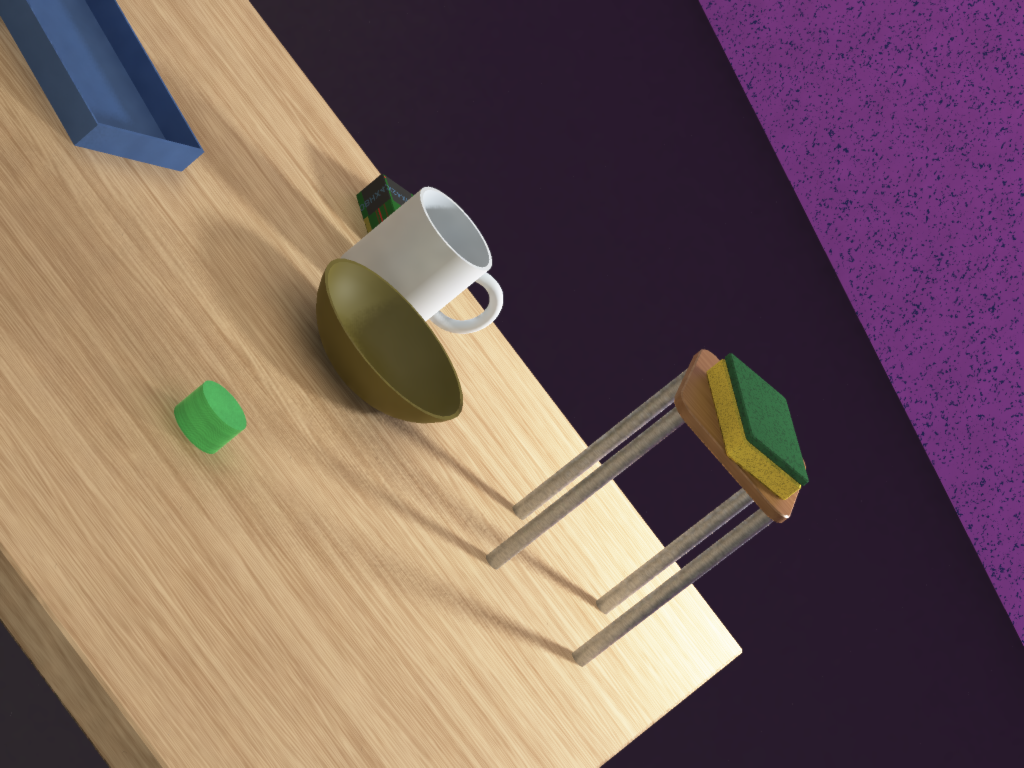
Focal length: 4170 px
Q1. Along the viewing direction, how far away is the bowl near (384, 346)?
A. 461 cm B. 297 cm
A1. B

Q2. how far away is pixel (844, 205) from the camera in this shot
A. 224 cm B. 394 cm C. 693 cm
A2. C

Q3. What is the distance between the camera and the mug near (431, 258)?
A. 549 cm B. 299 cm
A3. B

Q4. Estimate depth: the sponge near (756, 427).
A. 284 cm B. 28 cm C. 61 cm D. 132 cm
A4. A

